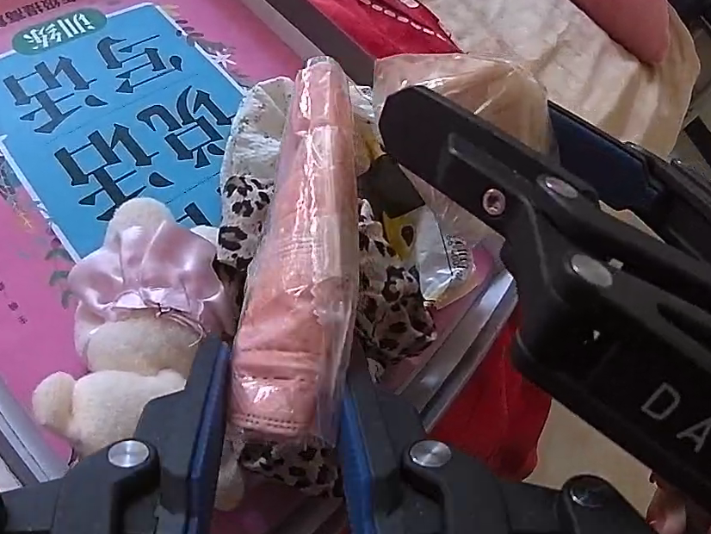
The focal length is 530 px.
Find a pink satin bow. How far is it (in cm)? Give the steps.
Pixel: (156, 269)
Edges: (75, 295), (217, 276)
Size in the image = sqrt((217 - 75)^2 + (295 - 276)^2) = 143 px
Actual size ≈ 4.7 cm
Depth = focal length * actual size / size in the image = 530 * 4.7 / 143 = 17.4 cm
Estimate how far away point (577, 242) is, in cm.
8.0
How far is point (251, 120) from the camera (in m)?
0.18
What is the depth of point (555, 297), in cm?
6.6
